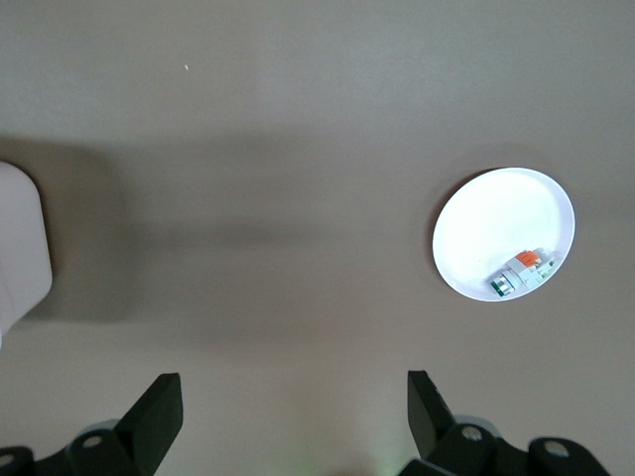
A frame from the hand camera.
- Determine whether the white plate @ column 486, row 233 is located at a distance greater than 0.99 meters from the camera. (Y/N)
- N
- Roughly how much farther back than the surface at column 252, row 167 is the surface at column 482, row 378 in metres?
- 0.113 meters
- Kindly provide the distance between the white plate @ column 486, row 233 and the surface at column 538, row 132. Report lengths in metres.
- 0.140 meters
